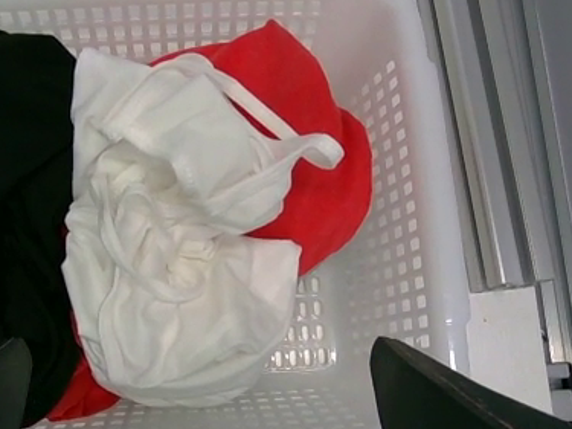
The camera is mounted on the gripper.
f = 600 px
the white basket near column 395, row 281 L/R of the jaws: right
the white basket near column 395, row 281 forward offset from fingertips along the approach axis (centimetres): 13.0
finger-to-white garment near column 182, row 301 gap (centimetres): 13.1
